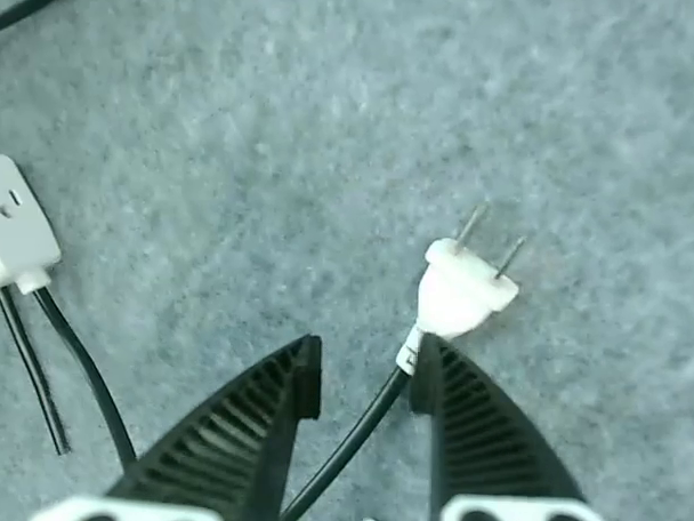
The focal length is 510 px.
| lens-to-point at (365, 0) distance | 138 mm |
| front-most of the loose two-prong plug at pixel (461, 288), the point at (291, 315) | the loose two-prong plug at pixel (461, 288) |
| farther one between the point at (77, 147) and the point at (388, 232) | the point at (77, 147) |
| camera range to the point at (282, 105) | 156 mm |
| the point at (349, 54) camera range | 142 mm |
| the point at (69, 347) distance from lens | 226 mm |
